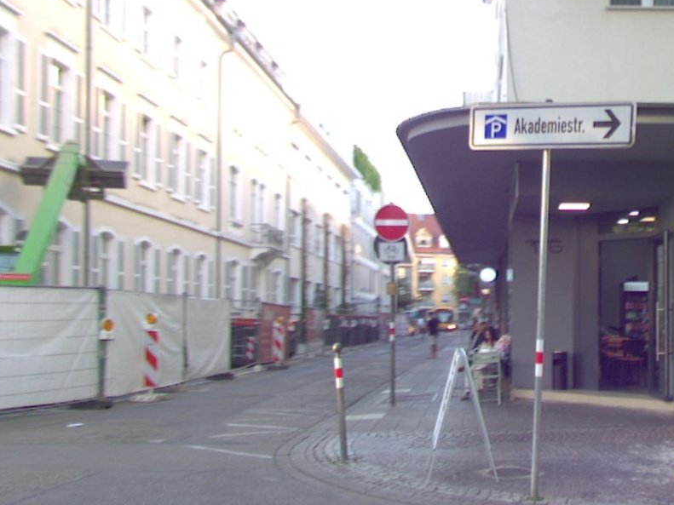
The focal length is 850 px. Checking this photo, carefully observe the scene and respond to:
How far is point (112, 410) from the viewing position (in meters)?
14.9

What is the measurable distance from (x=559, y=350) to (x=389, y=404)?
292 centimetres

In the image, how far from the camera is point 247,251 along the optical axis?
41201 millimetres

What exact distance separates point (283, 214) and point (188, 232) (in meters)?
15.2

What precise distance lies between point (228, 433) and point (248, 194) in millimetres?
30474

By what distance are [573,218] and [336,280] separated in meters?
52.0

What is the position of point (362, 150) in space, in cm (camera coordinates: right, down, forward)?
(255, -893, 7801)

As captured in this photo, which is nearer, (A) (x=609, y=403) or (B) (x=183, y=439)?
(B) (x=183, y=439)

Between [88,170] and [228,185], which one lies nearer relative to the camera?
[88,170]

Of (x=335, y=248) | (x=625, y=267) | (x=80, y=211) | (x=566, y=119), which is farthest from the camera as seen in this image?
(x=335, y=248)

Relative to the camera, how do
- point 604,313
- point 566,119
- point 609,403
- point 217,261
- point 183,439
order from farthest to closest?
point 217,261, point 604,313, point 609,403, point 183,439, point 566,119

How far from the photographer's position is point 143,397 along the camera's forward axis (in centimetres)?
1609

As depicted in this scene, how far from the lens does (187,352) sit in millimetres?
18460

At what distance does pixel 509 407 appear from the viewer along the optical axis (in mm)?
12516

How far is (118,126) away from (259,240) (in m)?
16.3

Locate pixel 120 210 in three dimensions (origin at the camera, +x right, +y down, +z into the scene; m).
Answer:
(-6.39, -1.20, 27.58)

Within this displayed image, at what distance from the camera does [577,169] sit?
11397 mm

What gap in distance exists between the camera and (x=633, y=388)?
13367 mm

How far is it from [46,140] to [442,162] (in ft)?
46.9

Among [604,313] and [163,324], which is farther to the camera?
[163,324]

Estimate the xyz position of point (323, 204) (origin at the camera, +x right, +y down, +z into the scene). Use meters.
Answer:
(-0.72, -3.20, 60.91)

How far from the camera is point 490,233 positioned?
21368mm

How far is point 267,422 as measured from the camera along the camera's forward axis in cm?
1245
